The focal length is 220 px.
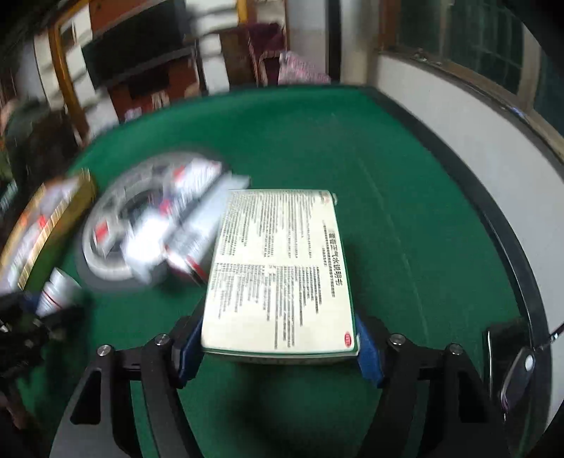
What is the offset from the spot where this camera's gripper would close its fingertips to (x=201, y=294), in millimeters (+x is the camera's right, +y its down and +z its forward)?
(-57, 3, 18)

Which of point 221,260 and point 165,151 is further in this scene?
point 165,151

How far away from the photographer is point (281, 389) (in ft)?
0.35

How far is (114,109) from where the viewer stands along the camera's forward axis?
158.7 cm

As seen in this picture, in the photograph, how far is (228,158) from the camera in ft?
0.82

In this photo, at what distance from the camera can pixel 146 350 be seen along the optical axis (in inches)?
2.53

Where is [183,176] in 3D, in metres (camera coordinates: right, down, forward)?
(-0.087, -0.058, 0.177)

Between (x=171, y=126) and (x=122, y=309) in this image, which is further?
(x=171, y=126)

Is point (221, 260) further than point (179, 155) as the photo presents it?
No

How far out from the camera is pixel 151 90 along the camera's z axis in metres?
1.55

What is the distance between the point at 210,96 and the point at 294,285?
0.59 meters

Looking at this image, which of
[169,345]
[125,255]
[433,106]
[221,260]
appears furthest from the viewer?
[433,106]

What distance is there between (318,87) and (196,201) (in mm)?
484

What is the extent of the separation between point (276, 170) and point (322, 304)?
17.1cm

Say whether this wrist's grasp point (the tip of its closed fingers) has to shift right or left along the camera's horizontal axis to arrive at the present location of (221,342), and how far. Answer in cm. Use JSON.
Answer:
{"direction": "left", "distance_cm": 2.5}

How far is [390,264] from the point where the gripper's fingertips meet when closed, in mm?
87

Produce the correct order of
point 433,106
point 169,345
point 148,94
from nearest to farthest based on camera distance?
point 169,345 → point 433,106 → point 148,94

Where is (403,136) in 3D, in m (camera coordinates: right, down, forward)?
(0.193, -0.162, 0.272)

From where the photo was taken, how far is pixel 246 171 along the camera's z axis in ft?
0.76

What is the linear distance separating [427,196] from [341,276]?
0.556 ft

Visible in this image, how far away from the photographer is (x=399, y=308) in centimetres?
12.8

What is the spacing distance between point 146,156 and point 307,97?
0.34 metres

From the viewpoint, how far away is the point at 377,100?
37.9 centimetres

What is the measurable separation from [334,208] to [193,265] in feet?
0.31

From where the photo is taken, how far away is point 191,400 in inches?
3.98

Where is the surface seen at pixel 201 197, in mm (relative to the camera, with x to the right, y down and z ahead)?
(-60, -33, 158)

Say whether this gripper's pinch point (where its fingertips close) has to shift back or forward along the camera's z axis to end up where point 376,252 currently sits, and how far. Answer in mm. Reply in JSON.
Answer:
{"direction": "forward", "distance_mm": 28}
